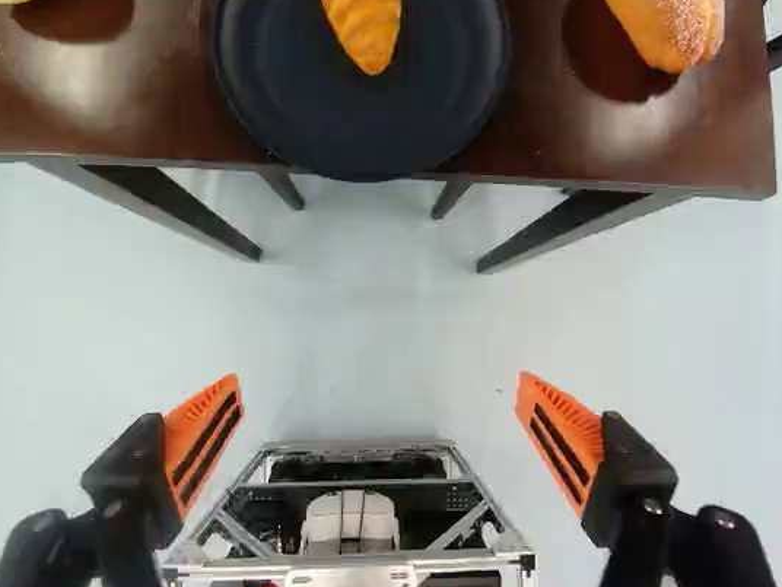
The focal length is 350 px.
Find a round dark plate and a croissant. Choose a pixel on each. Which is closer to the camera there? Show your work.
Round dark plate: pixel (460, 86), depth ≈ 31.5 cm
Croissant: pixel (362, 8), depth ≈ 27.5 cm
Comparison: 27.5 < 31.5
Closer: croissant
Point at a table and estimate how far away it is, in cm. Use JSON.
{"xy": [89, 110], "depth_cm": 30.6}
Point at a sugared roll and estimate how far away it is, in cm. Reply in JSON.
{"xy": [670, 3], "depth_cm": 27.5}
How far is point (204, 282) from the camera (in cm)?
100.4
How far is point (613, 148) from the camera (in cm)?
32.3
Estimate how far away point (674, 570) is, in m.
0.106
